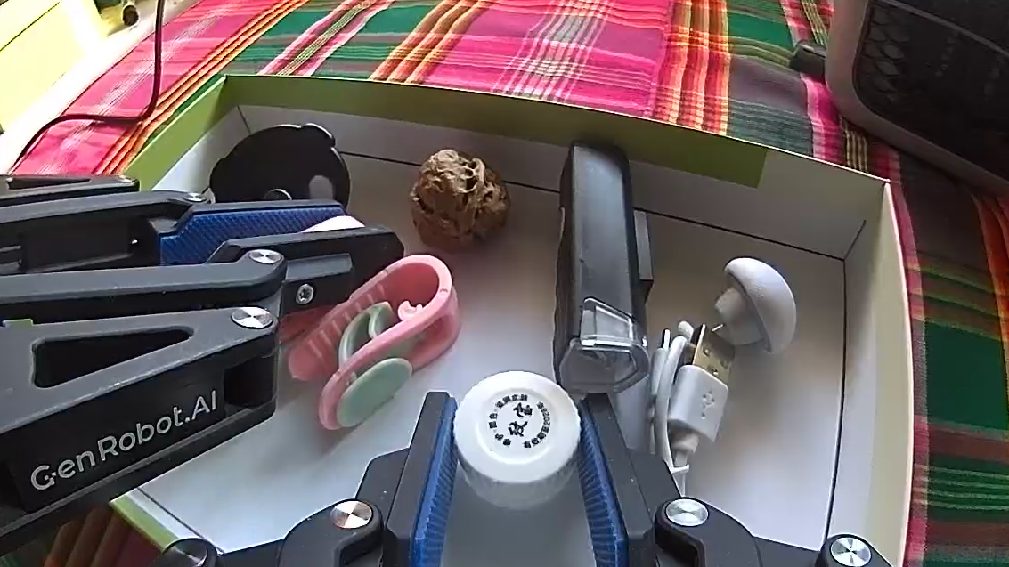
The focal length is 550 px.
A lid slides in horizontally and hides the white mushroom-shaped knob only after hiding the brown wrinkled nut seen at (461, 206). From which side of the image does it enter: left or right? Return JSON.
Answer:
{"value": "left"}
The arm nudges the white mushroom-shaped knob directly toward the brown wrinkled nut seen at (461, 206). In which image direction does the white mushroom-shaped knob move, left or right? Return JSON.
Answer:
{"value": "left"}
